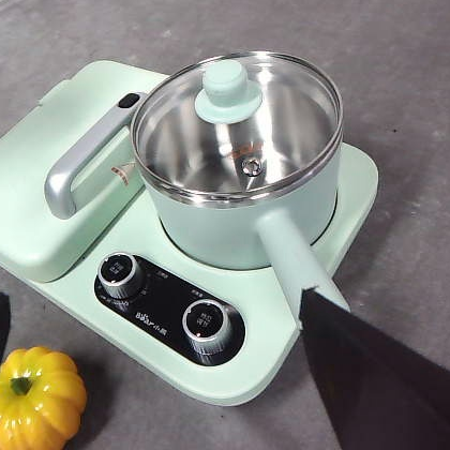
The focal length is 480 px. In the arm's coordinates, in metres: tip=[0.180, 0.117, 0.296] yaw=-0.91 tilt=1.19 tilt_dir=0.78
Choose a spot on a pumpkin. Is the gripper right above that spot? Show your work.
Pumpkin: at (34, 400)
Where the gripper would land: below the picture
Offset right in the picture ≈ -0.153 m
Offset up in the picture ≈ 0.081 m
Picture right, in the arm's axes = (cos(yaw), sin(yaw)) = (cos(-0.91), sin(-0.91)) = (0.614, -0.790)
Picture up, in the arm's axes = (-sin(yaw), cos(yaw)) = (0.790, 0.614)
Move = offset right · picture right + offset up · picture up = -0.153 · (0.614, -0.790) + 0.081 · (0.790, 0.614) = (-0.030, 0.171) m
Goal = tip + move = (0.180, 0.117) + (-0.030, 0.171) = (0.150, 0.288) m
Distance to move = √((-0.030)² + 0.171²) = 0.174 m
Lined up (within 0.02 m)? 0.174 ≥ 0.02, so no
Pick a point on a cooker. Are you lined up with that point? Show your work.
Cooker: at (17, 193)
Where the gripper would land: below the picture
Offset right in the picture ≈ -0.178 m
Offset up in the picture ≈ 0.251 m
Picture right, in the arm's axes = (cos(yaw), sin(yaw)) = (cos(-0.91), sin(-0.91)) = (0.614, -0.790)
Picture up, in the arm's axes = (-sin(yaw), cos(yaw)) = (0.790, 0.614)
Move = offset right · picture right + offset up · picture up = -0.178 · (0.614, -0.790) + 0.251 · (0.790, 0.614) = (0.089, 0.295) m
Goal = tip + move = (0.180, 0.117) + (0.089, 0.295) = (0.269, 0.412) m
Distance to move = √(0.089² + 0.295²) = 0.308 m
Lined up (within 0.02 m)? 0.308 ≥ 0.02, so no
